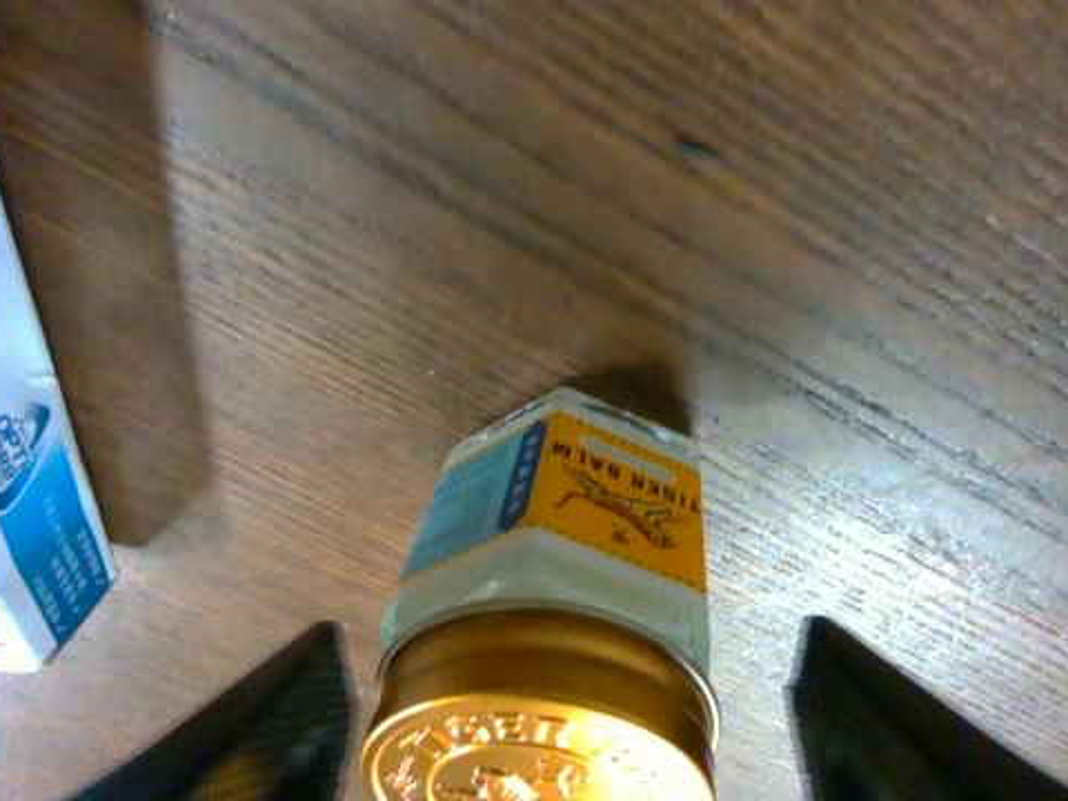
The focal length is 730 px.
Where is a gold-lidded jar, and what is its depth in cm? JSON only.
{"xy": [544, 708], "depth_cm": 6.7}
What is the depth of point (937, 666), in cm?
13.4
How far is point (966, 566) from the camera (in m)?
0.119
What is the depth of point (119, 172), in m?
0.097
